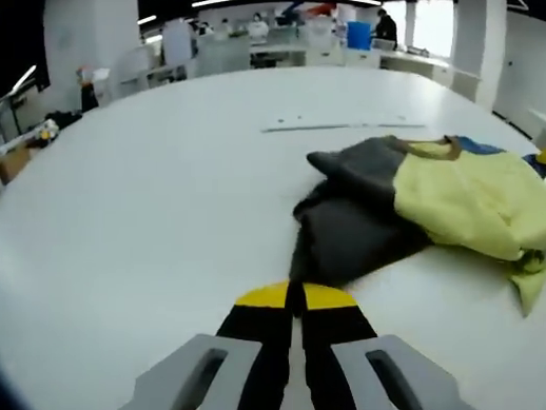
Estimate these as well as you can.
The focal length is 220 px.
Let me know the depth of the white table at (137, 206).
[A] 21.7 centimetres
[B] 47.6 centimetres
A
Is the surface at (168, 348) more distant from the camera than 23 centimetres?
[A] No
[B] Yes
A
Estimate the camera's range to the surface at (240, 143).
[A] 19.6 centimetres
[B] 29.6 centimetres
B
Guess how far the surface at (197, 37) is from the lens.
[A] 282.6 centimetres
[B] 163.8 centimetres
B
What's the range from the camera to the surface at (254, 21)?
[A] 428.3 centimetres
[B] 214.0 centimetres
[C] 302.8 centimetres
A
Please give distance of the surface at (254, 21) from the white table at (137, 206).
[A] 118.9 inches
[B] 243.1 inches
B
